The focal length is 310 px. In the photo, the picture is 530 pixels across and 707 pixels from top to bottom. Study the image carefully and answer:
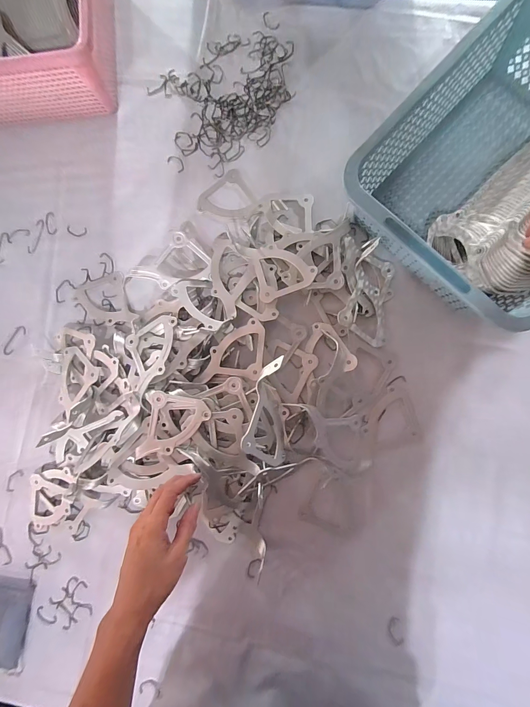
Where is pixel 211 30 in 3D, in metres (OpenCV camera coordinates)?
(-0.090, -0.544, 0.520)

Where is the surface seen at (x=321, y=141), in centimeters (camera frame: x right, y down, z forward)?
(9.2, -34.4, 49.9)

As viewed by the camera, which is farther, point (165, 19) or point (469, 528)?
point (165, 19)

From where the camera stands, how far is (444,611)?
0.451 metres

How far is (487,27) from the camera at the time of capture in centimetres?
37.2

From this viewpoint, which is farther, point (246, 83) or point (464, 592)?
point (246, 83)

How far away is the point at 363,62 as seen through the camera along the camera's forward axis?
0.492 m

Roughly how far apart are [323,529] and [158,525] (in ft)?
0.858

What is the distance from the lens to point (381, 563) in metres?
0.461

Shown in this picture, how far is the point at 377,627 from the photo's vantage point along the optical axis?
45.6 centimetres

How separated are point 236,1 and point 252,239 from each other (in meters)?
0.419

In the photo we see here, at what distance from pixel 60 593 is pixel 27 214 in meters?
0.634

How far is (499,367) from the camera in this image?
1.509ft

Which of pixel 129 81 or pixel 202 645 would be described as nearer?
pixel 202 645

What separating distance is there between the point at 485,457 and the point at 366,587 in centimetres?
26.3

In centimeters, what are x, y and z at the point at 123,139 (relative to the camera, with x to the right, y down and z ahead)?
(-23.9, -36.2, 52.0)

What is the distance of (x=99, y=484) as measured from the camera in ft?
1.541

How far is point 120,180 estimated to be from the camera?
0.516 metres

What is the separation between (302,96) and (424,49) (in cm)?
19.9

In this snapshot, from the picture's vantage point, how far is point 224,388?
43.5 centimetres

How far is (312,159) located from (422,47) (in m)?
0.238
